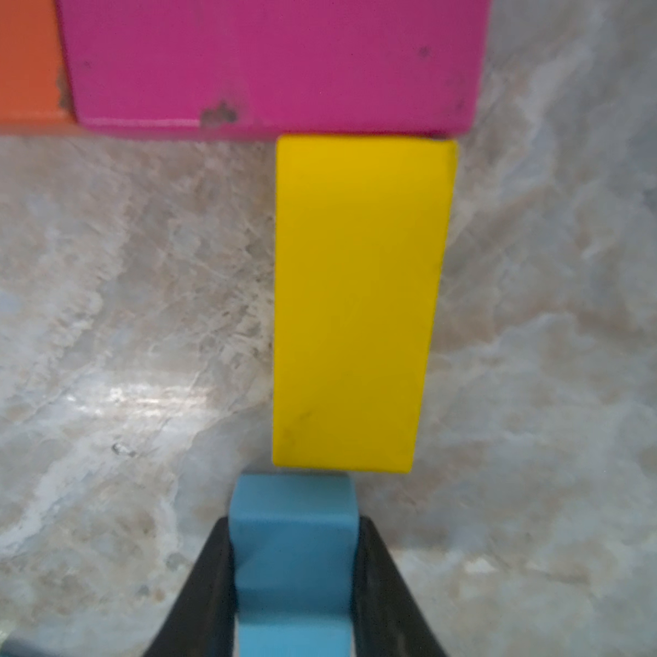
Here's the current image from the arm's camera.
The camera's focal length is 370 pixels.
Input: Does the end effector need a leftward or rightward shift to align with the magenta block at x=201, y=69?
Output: From what I can see, left.
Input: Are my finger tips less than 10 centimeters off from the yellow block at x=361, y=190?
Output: yes
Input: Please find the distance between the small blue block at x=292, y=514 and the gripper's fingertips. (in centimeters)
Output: 1.9 centimeters away.
